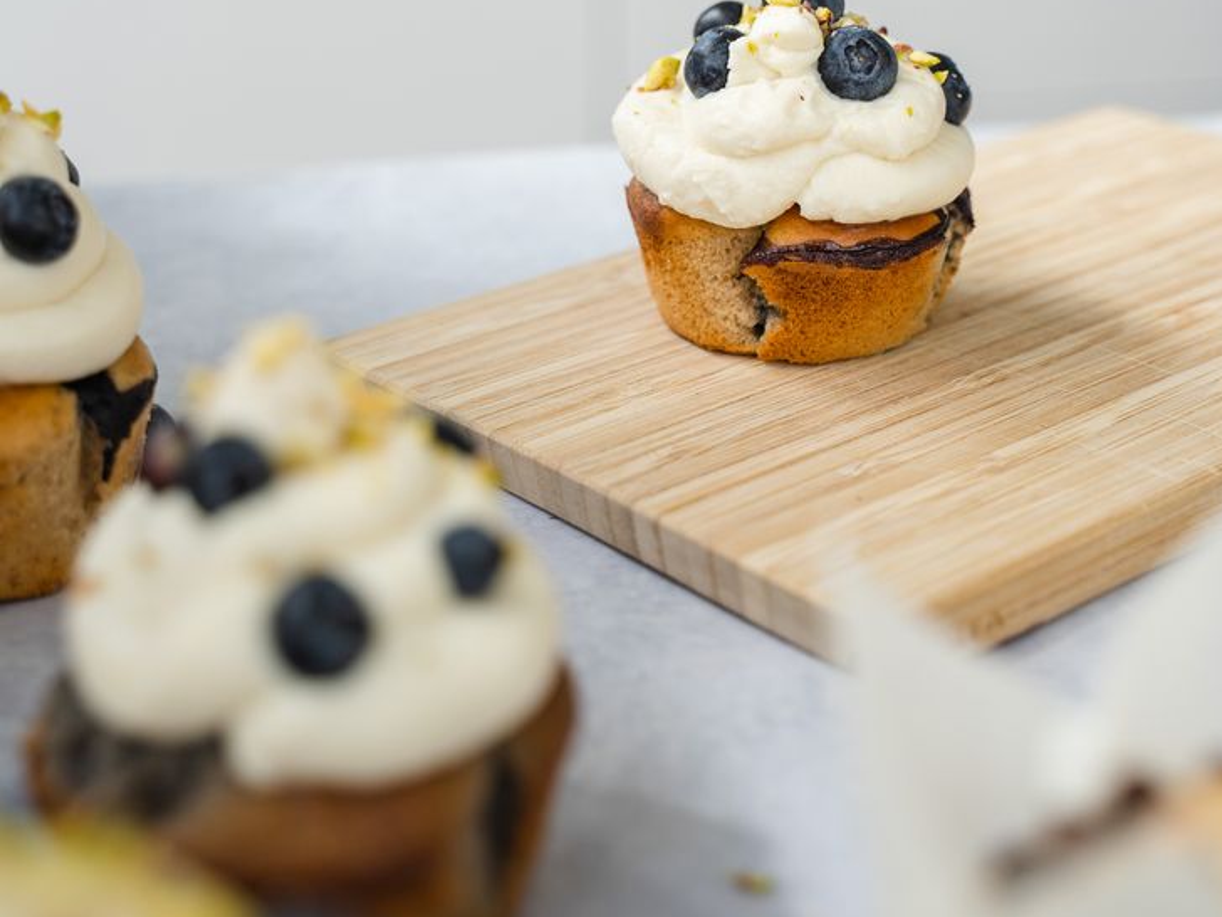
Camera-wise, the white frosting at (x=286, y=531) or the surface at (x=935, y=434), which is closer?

the white frosting at (x=286, y=531)

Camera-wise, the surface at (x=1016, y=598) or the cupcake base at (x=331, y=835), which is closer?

the cupcake base at (x=331, y=835)

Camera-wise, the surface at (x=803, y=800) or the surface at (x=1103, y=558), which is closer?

the surface at (x=803, y=800)

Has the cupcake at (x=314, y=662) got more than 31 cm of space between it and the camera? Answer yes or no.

yes

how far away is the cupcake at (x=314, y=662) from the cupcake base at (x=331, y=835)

2.1 cm

